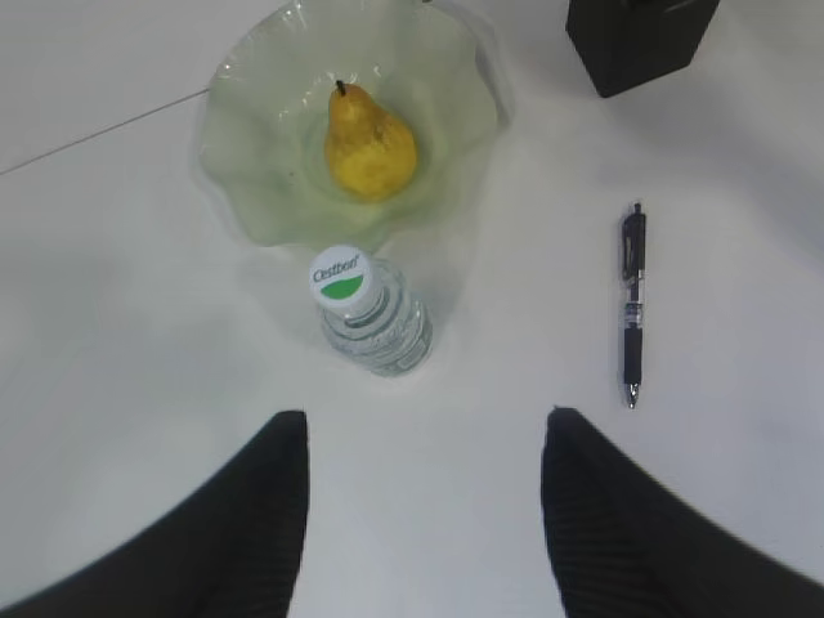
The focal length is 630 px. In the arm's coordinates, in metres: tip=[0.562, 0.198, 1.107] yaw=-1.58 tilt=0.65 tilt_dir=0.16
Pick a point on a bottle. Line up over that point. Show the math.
Bottle: pixel (376, 322)
Going straight down, the gripper lands at: (476, 466)
Error right in the picture ≈ -0.047 m
Error up in the picture ≈ 0.071 m
Picture right, in the arm's axes = (cos(yaw), sin(yaw)) = (cos(-1.58), sin(-1.58)) = (-0.009, -1.000)
Picture up, in the arm's axes = (-sin(yaw), cos(yaw)) = (1.000, -0.009)
Move = error right * picture right + error up * picture up = -0.047 * (-0.009, -1.000) + 0.071 * (1.000, -0.009) = (0.071, 0.046) m
New position = tip + move = (0.562, 0.198) + (0.071, 0.046) = (0.633, 0.244) m
Length of the move = sqrt(0.071^2 + 0.046^2) = 0.085 m
Lined up to begin with (within 0.02 m)? 0.085 >= 0.02, so no
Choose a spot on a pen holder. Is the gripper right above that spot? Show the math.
Pen holder: pixel (631, 41)
Going straight down, the gripper lands at: (476, 466)
Error right in the picture ≈ 0.109 m
Error up in the picture ≈ 0.276 m
Picture right, in the arm's axes = (cos(yaw), sin(yaw)) = (cos(-1.58), sin(-1.58)) = (-0.009, -1.000)
Picture up, in the arm's axes = (-sin(yaw), cos(yaw)) = (1.000, -0.009)
Move = error right * picture right + error up * picture up = 0.109 * (-0.009, -1.000) + 0.276 * (1.000, -0.009) = (0.275, -0.111) m
New position = tip + move = (0.562, 0.198) + (0.275, -0.111) = (0.837, 0.087) m
Length of the move = sqrt(0.275^2 + (-0.111)^2) = 0.297 m
Lined up (within 0.02 m)? 0.297 >= 0.02, so no
